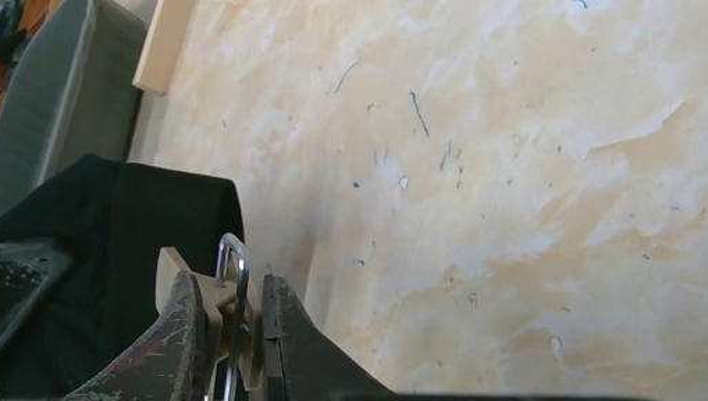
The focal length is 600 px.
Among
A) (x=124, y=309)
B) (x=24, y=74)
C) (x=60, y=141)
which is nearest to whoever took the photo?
(x=124, y=309)

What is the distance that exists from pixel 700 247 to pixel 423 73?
0.121m

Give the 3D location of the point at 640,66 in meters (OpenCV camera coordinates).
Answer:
(0.080, -0.038, 0.183)

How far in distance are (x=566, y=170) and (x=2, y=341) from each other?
194 mm

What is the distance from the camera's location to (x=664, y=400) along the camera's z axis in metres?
0.152

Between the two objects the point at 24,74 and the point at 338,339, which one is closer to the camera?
the point at 338,339

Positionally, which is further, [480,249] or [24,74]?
[24,74]

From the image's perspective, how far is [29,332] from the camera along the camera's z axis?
7.80 inches

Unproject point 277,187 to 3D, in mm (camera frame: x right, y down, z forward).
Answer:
(-38, -6, 295)

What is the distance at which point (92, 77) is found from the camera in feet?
1.396

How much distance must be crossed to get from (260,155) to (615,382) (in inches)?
7.99

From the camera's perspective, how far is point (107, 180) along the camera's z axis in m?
0.199

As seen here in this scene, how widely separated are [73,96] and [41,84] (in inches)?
9.44

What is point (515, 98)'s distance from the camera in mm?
210

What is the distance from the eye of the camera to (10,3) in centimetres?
79.8

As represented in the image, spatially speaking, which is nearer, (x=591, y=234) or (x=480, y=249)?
(x=591, y=234)

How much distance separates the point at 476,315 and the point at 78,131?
33.2cm

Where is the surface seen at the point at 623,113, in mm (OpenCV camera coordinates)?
(75, -25, 183)

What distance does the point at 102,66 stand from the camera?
0.433 metres

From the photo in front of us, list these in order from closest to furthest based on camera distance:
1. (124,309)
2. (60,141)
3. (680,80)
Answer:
(680,80) < (124,309) < (60,141)

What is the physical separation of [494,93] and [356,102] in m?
0.071

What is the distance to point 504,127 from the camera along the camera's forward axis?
210mm

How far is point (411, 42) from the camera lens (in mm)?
257
